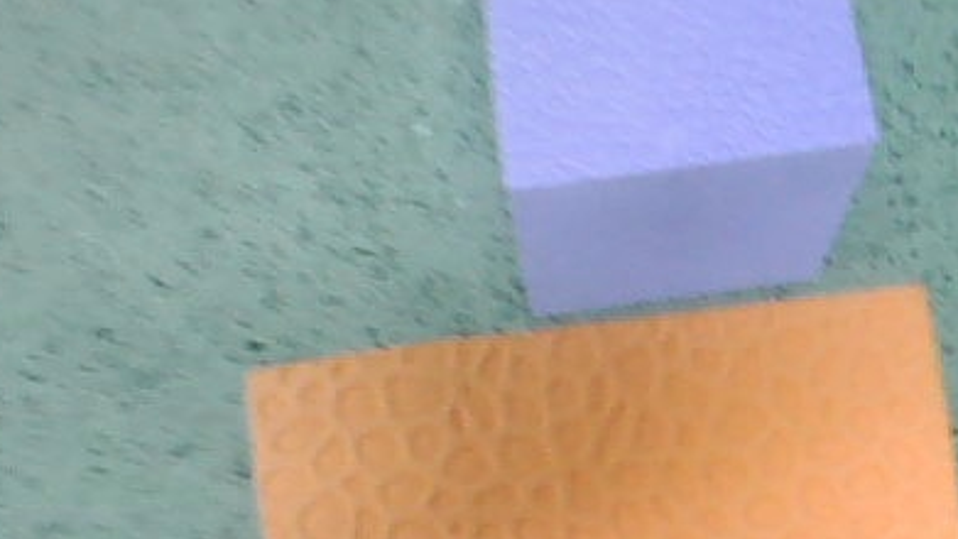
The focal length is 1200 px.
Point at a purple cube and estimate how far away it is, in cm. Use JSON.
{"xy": [687, 109], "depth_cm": 18.9}
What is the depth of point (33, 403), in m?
0.238
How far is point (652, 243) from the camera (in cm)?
21.4
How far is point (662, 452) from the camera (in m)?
0.099
